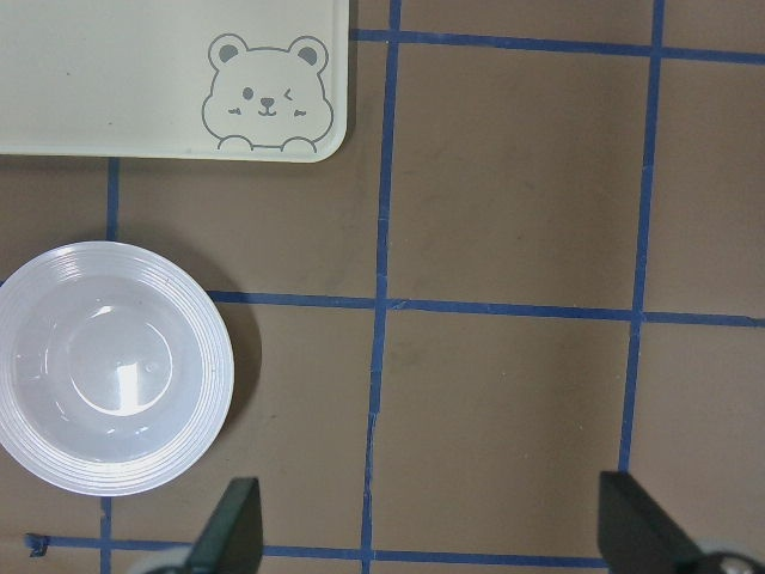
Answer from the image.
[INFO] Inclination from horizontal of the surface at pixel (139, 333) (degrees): 4
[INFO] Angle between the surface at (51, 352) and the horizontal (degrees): 22
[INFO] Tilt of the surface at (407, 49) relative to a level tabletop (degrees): 0
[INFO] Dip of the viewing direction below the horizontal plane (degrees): 86
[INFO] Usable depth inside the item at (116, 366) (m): 0.026
